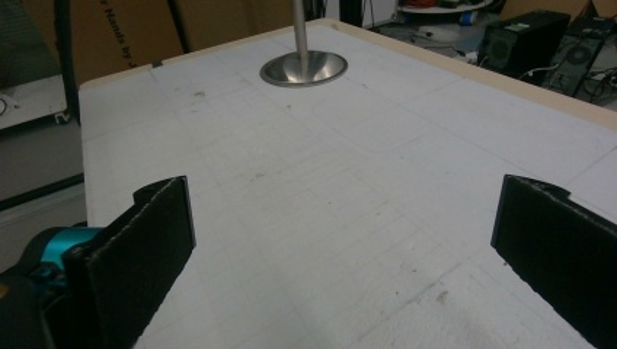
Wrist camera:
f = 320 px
The spot at pixel column 539, row 41 has a depth from the camera of 4.7 feet.
The spot at pixel column 246, row 61 has a depth from the camera of 1.9 feet.
The spot at pixel column 478, row 15 has a depth from the camera of 8.2 feet.
The spot at pixel column 229, row 157 has a depth from the camera of 1.2 feet.
The spot at pixel column 594, row 199 has a depth from the camera of 0.9 feet.
The spot at pixel column 19, row 82 has a depth from the camera of 6.9 feet.
